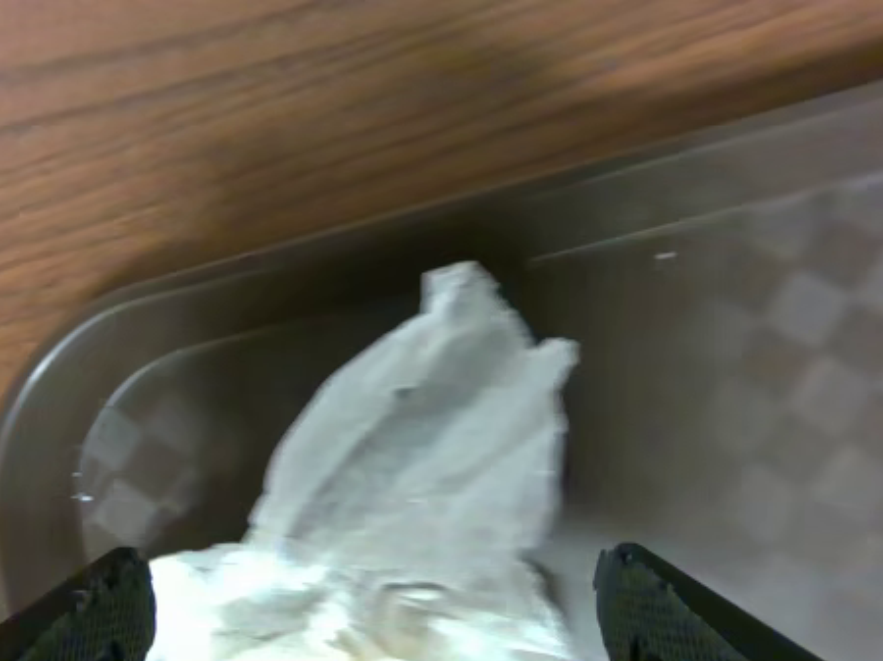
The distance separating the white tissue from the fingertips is 1.9 cm.
